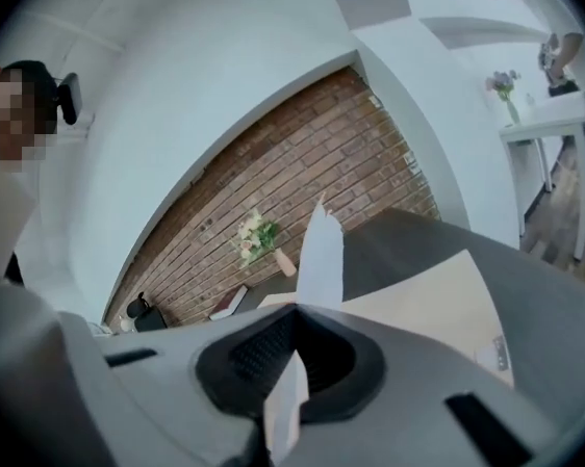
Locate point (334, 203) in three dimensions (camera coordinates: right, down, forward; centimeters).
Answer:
(19.5, -14.1, 70.8)

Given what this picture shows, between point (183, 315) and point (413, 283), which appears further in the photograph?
point (183, 315)

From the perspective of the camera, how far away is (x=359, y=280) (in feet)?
1.278

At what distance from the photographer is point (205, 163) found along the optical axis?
68.7 centimetres

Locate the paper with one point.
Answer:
[323, 259]

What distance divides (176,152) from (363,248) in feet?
3.031

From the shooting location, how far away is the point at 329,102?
58.3cm

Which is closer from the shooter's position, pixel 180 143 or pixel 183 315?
pixel 180 143

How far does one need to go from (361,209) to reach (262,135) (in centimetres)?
58.5

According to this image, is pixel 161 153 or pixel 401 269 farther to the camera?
pixel 161 153

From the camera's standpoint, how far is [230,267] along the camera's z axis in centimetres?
89.0

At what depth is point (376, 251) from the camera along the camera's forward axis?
45.1 centimetres

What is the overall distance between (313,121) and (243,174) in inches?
16.50

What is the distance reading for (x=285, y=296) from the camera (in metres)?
0.445

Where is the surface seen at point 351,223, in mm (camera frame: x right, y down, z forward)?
(279, -49, 718)

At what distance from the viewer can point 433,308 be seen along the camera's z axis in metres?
0.168

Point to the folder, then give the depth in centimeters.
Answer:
(432, 297), 18.1 centimeters

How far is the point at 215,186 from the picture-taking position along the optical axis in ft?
2.535

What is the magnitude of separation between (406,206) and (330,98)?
63.0cm
